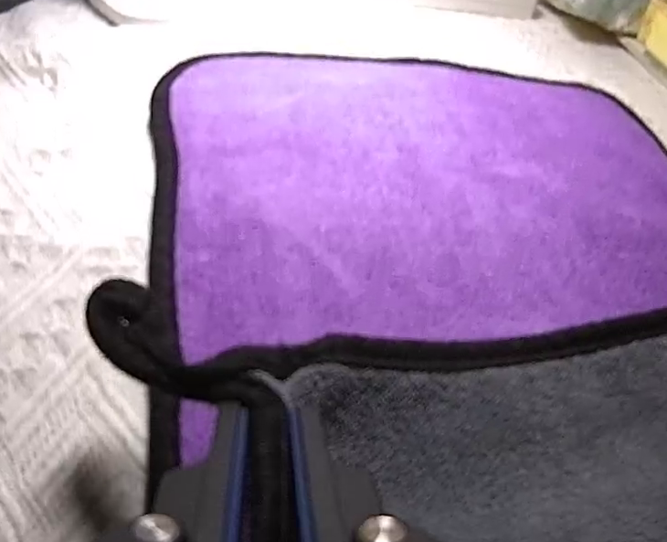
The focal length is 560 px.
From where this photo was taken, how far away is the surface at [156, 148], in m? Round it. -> That's 0.23 m.
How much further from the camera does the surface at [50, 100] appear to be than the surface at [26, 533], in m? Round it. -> by 0.12 m
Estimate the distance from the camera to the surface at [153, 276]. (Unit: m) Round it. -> The depth is 0.18 m.
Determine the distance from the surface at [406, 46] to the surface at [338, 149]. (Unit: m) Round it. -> Straight line: 0.14 m.
